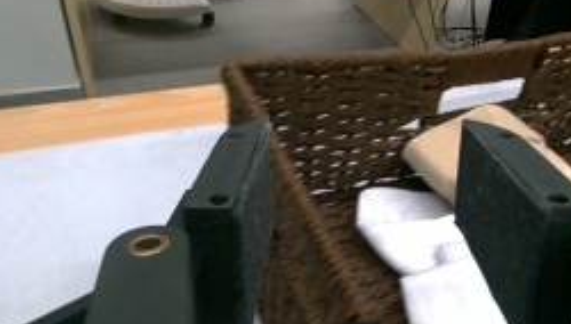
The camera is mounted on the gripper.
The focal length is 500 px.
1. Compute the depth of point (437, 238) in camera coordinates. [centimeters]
Around 30.7 centimeters.
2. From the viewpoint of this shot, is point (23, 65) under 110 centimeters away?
No
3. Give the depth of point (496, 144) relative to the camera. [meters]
About 0.090 meters from the camera.
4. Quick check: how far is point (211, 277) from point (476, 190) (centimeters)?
About 5.2 centimeters, straight-line.
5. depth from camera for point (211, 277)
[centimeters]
It's about 7.7 centimeters away.
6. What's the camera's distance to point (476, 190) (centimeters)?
9.4 centimeters from the camera.
